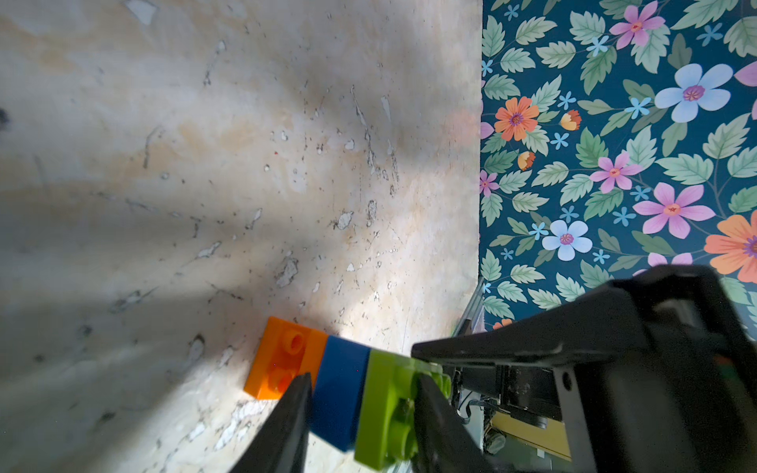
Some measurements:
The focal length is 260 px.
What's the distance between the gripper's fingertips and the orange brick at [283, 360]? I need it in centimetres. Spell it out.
Four centimetres
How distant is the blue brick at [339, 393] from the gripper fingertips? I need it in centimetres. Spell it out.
One centimetre
